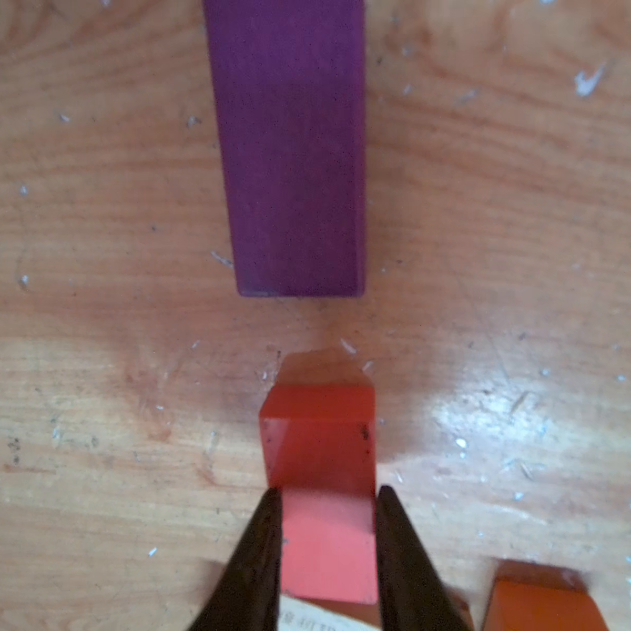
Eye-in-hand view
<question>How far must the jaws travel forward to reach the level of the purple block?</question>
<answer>~1.6 centimetres.</answer>
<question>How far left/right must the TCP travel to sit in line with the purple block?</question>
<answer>0.8 centimetres to the left.</answer>
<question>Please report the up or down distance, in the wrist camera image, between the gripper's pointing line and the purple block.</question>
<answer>9.8 centimetres up.</answer>
